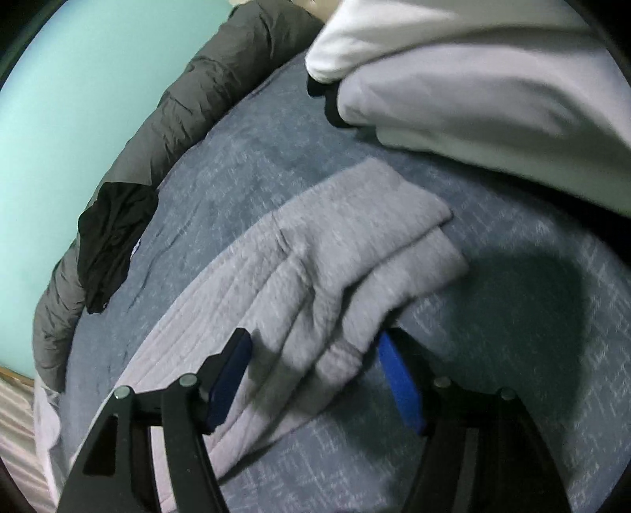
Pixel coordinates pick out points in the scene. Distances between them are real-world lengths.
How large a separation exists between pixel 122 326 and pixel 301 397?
1.190 ft

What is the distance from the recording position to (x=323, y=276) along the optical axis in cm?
11.7

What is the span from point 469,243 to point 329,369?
0.309 ft

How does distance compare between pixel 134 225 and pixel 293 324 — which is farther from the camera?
pixel 134 225

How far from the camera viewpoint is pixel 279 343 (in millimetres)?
113

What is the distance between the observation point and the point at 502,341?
79 mm

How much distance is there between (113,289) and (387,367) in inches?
22.54

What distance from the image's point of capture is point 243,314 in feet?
0.425

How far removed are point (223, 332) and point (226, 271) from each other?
38 mm

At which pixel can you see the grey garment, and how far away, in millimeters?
[316,268], 120 millimeters

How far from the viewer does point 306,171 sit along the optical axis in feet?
0.675

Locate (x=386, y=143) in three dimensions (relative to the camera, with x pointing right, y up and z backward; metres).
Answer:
(0.054, 0.098, -0.164)

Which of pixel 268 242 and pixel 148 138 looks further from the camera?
pixel 148 138

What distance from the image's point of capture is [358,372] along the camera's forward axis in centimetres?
10.9

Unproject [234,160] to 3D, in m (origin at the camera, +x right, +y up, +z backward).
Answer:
(-0.122, 0.162, -0.316)

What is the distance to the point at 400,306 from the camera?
0.370ft

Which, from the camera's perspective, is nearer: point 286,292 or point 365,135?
point 286,292

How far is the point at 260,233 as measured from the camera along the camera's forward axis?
5.52 inches
